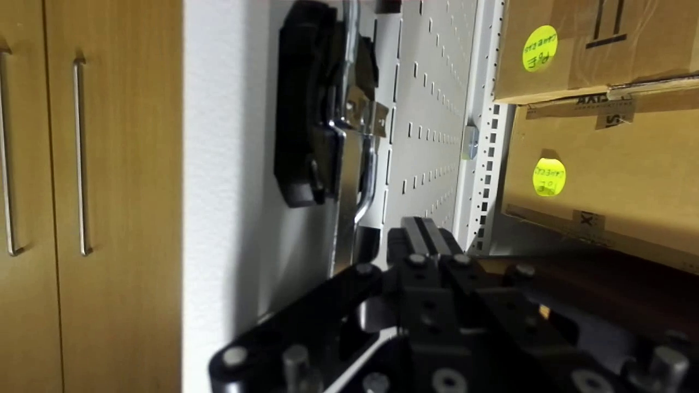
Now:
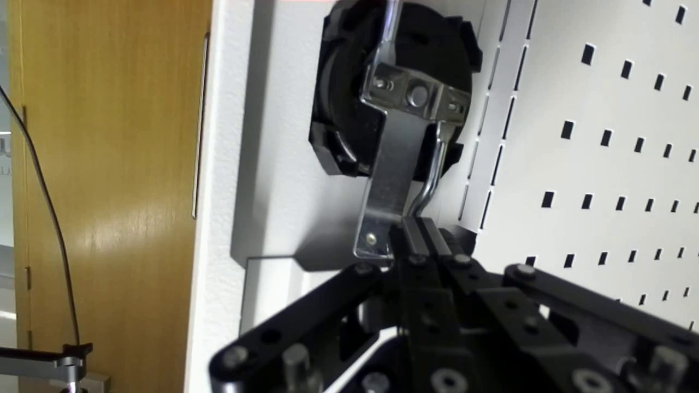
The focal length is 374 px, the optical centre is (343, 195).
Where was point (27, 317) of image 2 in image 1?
out of view
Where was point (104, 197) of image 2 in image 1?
out of view
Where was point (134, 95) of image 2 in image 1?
out of view
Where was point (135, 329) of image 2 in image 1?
out of view
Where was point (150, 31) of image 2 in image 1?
out of view
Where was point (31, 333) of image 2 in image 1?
out of view
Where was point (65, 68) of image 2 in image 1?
out of view
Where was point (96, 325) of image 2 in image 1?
out of view
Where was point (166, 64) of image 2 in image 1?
out of view
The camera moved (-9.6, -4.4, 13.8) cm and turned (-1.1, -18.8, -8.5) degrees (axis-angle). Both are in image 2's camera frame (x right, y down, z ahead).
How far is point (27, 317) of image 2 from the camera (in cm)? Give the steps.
In image 1: out of view, so can't triangulate
Estimated depth ≈ 165.8 cm
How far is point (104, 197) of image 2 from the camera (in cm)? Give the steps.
In image 1: out of view, so can't triangulate
Estimated depth ≈ 153.8 cm
